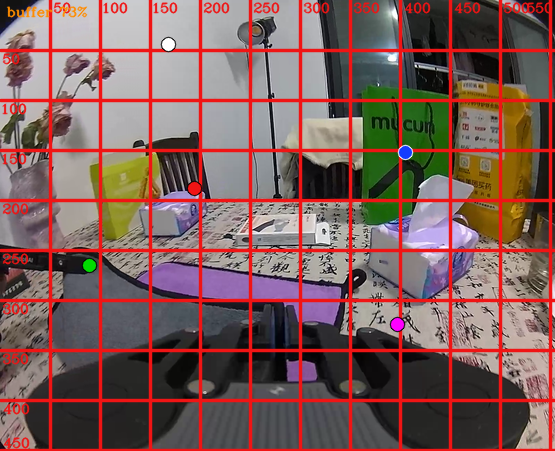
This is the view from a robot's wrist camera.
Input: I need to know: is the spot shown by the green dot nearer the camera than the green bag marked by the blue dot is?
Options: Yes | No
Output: Yes
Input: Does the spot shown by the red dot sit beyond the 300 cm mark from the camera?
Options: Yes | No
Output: No
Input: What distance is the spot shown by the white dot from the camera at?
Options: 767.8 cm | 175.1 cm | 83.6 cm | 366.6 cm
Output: 83.6 cm
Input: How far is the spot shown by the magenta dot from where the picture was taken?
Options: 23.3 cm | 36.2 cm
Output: 23.3 cm
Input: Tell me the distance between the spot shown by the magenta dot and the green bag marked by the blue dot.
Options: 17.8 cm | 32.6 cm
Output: 32.6 cm
